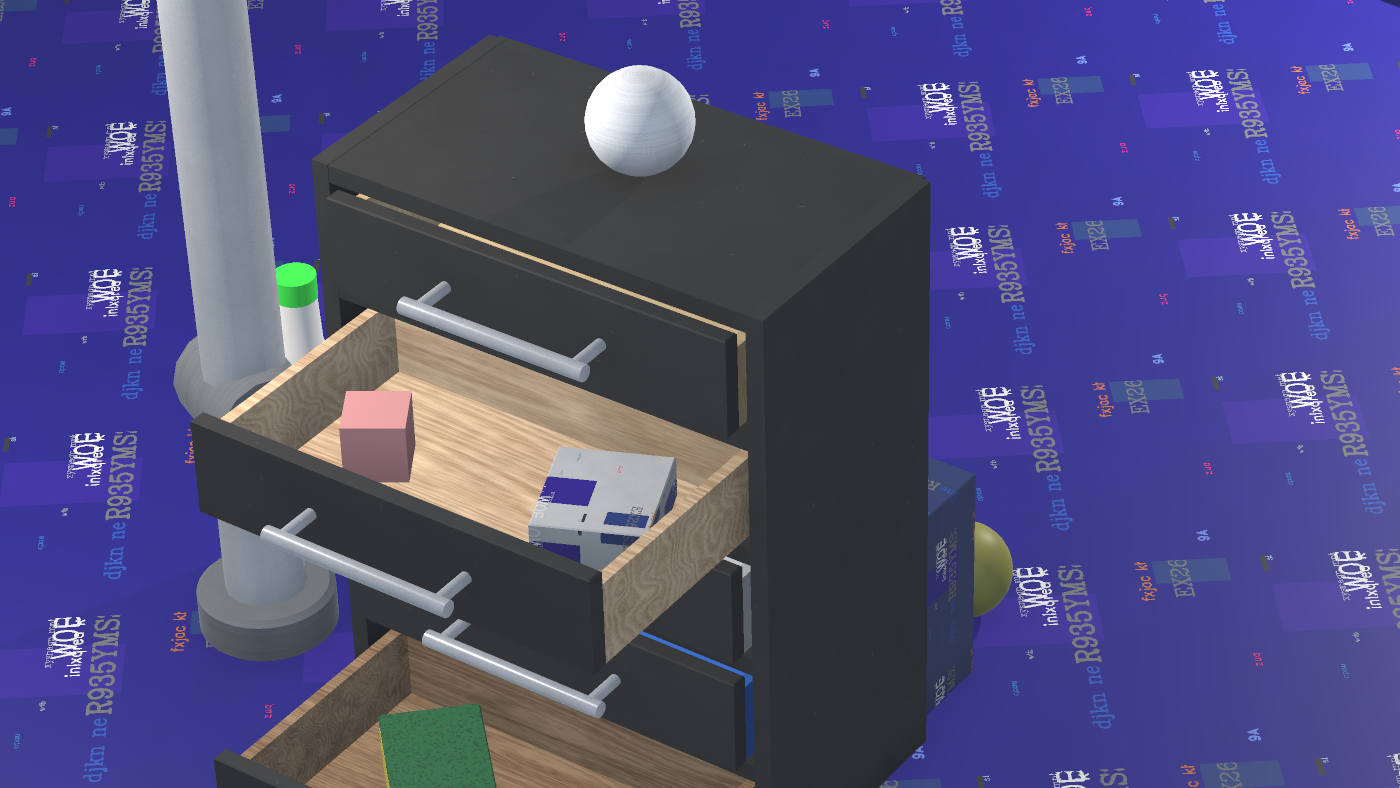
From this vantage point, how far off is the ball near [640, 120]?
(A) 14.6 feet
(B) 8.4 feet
B

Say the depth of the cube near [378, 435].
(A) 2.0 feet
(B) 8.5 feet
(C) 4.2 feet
B

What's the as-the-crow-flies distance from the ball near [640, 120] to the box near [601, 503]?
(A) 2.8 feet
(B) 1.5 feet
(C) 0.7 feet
C

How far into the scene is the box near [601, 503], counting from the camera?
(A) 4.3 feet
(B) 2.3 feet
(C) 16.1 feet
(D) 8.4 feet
D

